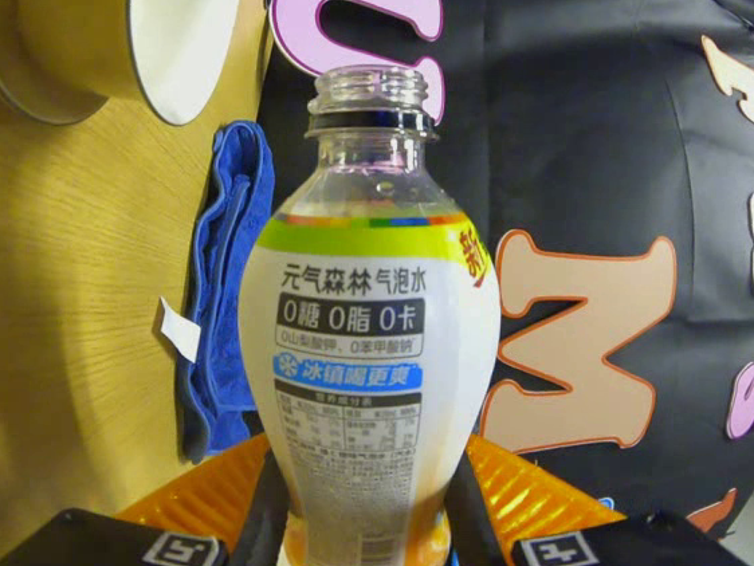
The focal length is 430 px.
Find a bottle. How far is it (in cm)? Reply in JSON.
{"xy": [369, 282], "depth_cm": 7.5}
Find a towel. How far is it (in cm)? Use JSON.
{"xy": [215, 396], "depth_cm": 31.4}
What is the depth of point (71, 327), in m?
0.172
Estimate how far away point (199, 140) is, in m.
0.357
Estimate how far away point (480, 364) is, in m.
0.085
